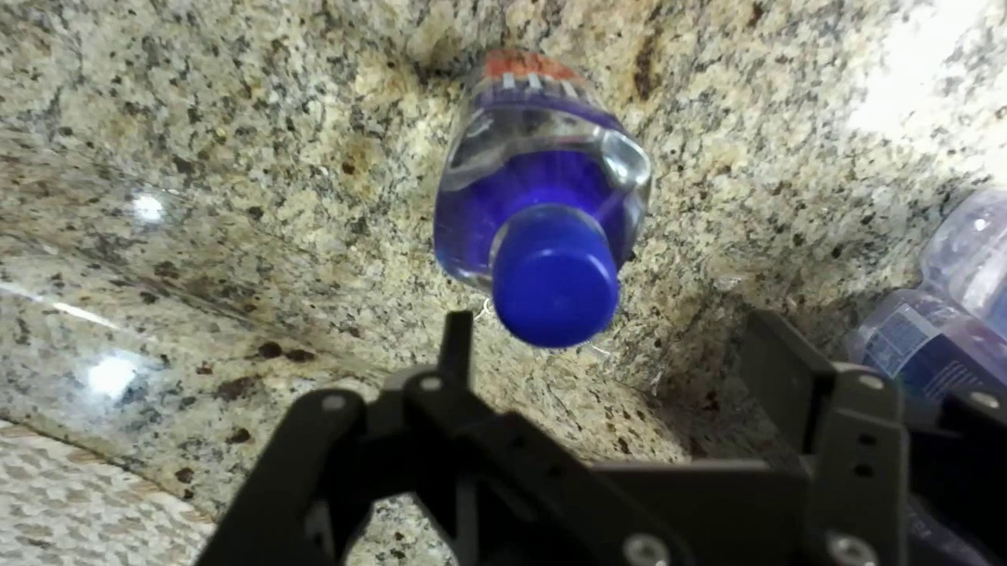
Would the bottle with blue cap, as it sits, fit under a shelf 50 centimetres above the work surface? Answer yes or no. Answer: yes
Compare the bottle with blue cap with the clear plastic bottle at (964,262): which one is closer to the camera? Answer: the bottle with blue cap
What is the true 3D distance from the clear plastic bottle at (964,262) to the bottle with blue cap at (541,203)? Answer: 28 centimetres
